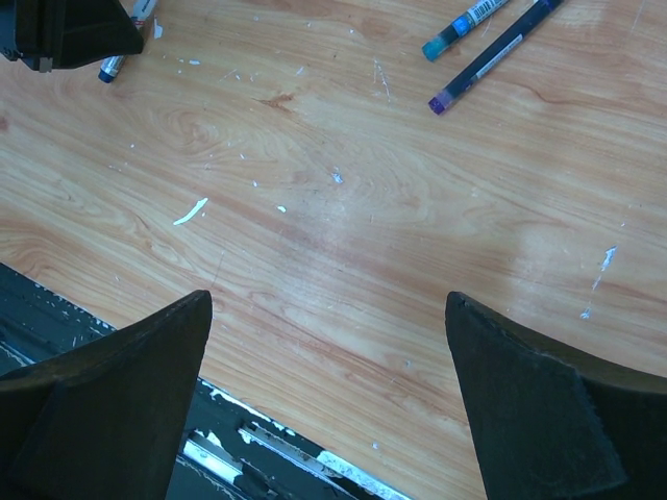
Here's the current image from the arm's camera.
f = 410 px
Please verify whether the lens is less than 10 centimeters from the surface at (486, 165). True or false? false
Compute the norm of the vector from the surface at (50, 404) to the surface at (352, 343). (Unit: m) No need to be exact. Roughly 0.21 meters in a straight line.
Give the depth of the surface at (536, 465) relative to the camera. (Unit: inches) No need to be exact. Around 3 inches.
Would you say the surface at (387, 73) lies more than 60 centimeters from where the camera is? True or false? false
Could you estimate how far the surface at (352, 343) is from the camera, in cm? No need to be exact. 26 centimeters.
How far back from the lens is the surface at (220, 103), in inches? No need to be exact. Approximately 11 inches.
